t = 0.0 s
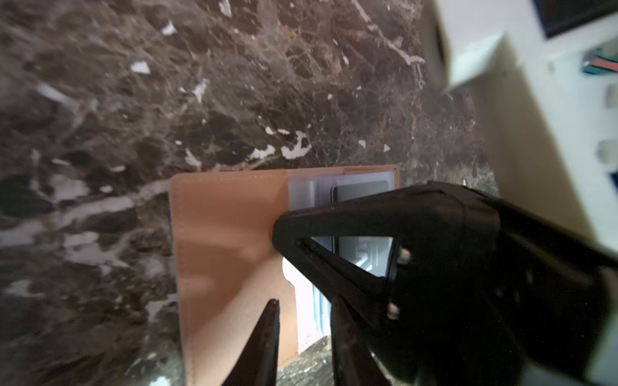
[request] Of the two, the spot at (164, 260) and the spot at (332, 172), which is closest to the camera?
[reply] The spot at (164, 260)
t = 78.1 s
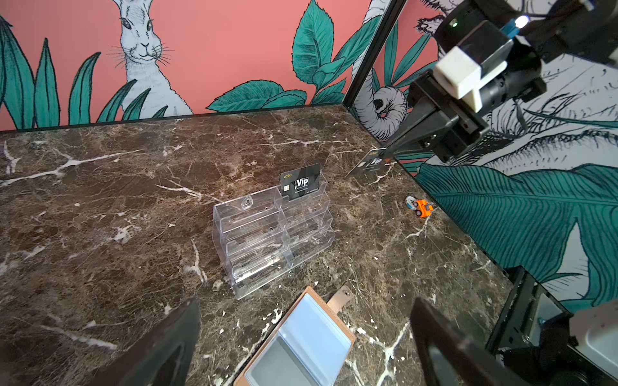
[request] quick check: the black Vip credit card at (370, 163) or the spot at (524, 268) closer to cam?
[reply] The black Vip credit card at (370, 163)
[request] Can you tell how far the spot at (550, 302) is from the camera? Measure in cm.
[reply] 53.4 centimetres
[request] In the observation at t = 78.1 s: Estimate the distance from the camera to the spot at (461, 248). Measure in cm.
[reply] 55.8 centimetres
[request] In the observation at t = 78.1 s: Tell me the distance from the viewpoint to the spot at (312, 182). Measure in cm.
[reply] 40.0 centimetres
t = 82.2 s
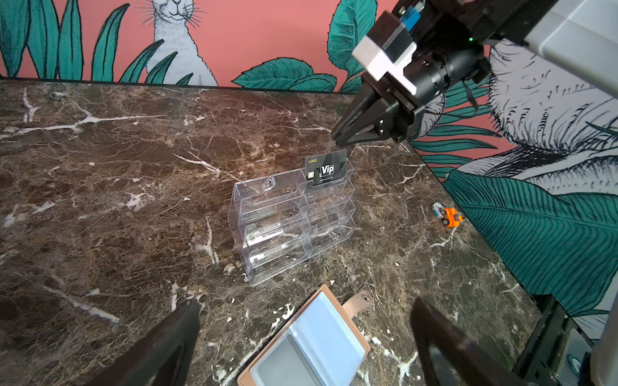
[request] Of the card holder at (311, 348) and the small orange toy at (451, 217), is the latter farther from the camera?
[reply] Yes
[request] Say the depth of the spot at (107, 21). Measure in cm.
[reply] 36.0 centimetres
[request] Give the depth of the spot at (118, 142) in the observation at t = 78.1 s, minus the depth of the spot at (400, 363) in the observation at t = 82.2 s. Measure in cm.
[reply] 9.6 centimetres
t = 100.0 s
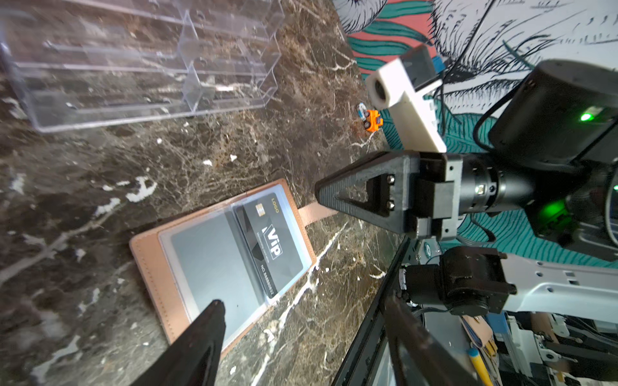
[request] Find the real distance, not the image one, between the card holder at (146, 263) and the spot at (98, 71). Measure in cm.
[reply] 13.9 centimetres
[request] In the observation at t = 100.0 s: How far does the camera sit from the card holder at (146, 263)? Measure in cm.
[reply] 13.9 centimetres
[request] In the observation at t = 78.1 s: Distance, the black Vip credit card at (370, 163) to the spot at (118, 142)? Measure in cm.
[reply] 46.6 centimetres
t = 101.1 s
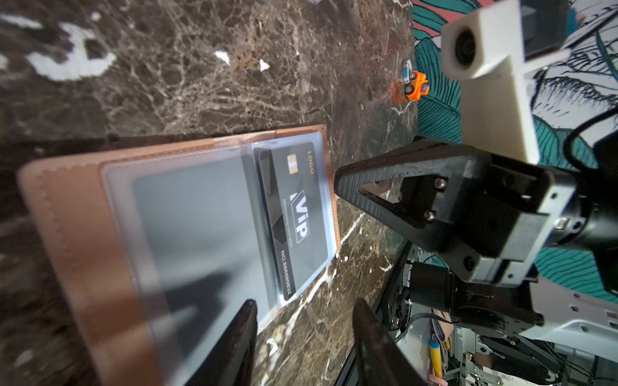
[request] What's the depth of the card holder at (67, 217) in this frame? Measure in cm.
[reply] 6.2 centimetres
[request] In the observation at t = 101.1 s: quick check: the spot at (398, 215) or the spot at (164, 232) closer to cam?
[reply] The spot at (164, 232)
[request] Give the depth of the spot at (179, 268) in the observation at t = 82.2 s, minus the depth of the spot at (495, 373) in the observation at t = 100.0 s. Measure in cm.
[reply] -30.3 centimetres
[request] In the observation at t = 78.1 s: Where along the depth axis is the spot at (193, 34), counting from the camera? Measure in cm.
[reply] 44.6 centimetres
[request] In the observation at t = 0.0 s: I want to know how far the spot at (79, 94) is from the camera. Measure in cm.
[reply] 7.9 centimetres
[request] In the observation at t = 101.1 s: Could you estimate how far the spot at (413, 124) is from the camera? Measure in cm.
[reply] 46.0 centimetres
